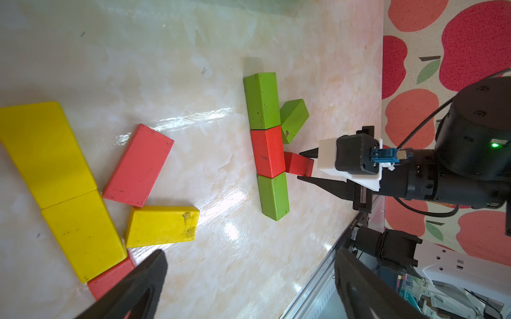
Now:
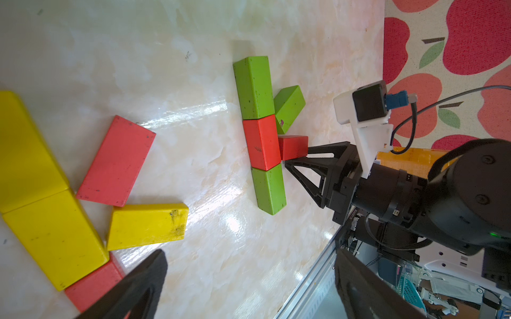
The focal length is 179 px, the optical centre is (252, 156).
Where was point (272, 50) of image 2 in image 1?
[279, 65]
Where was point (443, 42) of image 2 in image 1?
[439, 61]
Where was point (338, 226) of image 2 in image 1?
[339, 235]
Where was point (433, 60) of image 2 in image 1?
[430, 76]
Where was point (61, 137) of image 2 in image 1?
[92, 142]
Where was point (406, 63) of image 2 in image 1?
[404, 78]
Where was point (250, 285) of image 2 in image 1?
[252, 290]
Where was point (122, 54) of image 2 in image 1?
[148, 69]
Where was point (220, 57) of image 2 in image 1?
[232, 72]
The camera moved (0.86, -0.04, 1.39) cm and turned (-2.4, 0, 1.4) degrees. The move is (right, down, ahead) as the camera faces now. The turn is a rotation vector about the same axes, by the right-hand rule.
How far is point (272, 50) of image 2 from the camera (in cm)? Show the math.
In image 1: (279, 65)
Lens distortion: small, but non-square pixels can throw off triangulation
Depth by eye ≈ 24.2 cm
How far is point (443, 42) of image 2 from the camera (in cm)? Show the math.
In image 1: (439, 61)
Lens distortion: small, but non-square pixels can throw off triangulation
Depth by eye ≈ 47.2 cm
